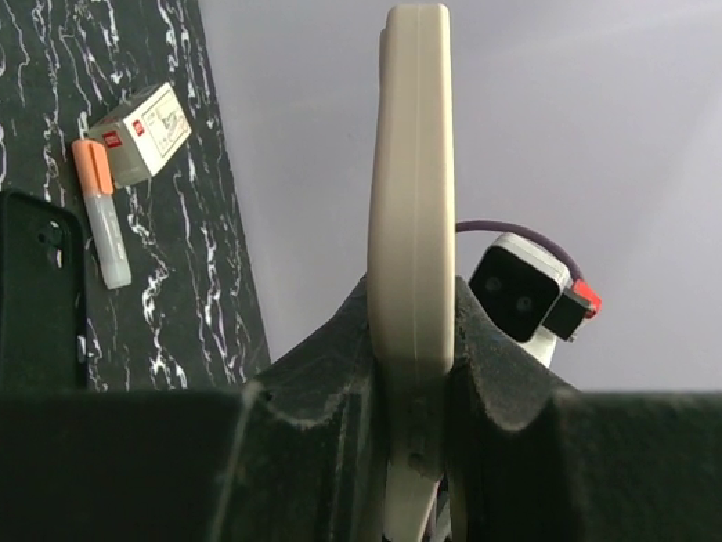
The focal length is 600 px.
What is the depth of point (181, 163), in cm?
63.7
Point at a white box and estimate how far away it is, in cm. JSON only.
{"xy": [144, 130], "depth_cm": 50.7}
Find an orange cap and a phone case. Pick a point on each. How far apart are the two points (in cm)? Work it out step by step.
Orange cap: at (91, 161), depth ≈ 45.6 cm
Phone case: at (31, 361), depth ≈ 36.5 cm
Difference across the image ≈ 13.3 cm
Depth difference = 45.6 − 36.5 = 9.1 cm
Straight-line distance = √(difference across the image² + depth difference²) = √(13.3² + 9.1²) = 16.1 cm
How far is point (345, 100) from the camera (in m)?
0.803
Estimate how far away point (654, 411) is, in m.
0.034
